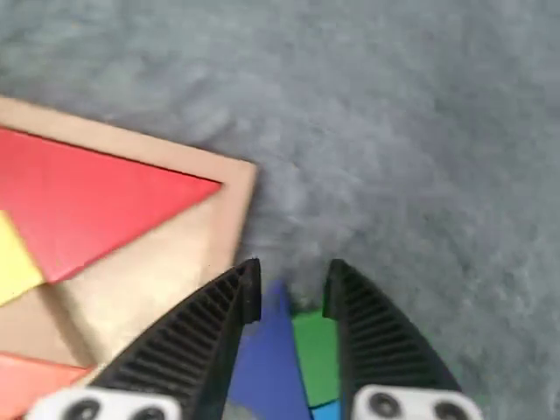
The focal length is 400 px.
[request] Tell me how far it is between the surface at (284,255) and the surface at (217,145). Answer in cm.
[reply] Approximately 5.3 cm.
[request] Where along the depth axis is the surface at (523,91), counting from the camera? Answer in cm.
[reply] Approximately 18.1 cm.
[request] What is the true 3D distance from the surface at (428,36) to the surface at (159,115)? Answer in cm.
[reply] Approximately 12.0 cm.
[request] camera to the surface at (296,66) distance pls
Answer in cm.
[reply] Approximately 16.7 cm.
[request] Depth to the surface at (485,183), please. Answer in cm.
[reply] Approximately 17.7 cm.
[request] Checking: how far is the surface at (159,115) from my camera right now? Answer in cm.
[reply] Approximately 15.8 cm.
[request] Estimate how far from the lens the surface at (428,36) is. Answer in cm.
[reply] Approximately 17.5 cm.
